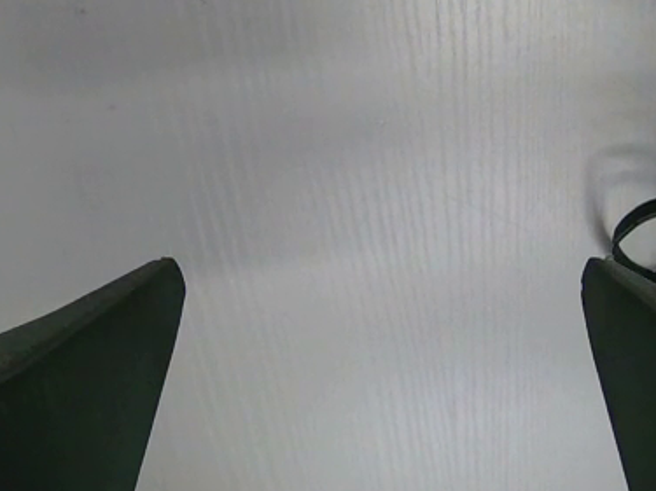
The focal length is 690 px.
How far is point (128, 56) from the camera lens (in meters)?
0.24

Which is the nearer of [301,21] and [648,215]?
[301,21]

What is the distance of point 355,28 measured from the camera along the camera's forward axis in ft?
0.80

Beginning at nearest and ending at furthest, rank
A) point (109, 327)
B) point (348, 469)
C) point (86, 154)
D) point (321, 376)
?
point (109, 327), point (86, 154), point (321, 376), point (348, 469)

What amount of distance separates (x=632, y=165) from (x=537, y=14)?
0.07 meters

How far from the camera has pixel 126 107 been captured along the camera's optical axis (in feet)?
0.81

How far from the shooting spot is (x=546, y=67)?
0.832ft

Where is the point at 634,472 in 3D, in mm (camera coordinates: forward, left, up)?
(121, -54, -40)

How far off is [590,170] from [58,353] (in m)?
0.23

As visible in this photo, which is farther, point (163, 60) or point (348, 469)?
point (348, 469)

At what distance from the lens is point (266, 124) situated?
0.833 feet

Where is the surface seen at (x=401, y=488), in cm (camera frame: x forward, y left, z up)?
(32.7, -3.3, -11.3)

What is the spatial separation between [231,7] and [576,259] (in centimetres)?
17.1

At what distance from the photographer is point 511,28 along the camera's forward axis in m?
0.25

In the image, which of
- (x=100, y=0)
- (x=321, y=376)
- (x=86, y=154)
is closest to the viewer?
(x=100, y=0)

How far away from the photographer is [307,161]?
0.26 metres

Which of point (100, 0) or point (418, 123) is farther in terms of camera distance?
point (418, 123)

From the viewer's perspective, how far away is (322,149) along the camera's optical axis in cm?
25.9

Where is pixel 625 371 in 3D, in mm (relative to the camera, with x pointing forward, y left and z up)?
(124, -54, -23)

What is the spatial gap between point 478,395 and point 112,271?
0.538 feet

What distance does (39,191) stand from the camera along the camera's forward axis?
257mm

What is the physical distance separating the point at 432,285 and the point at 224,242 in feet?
0.28

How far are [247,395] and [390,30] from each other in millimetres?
162
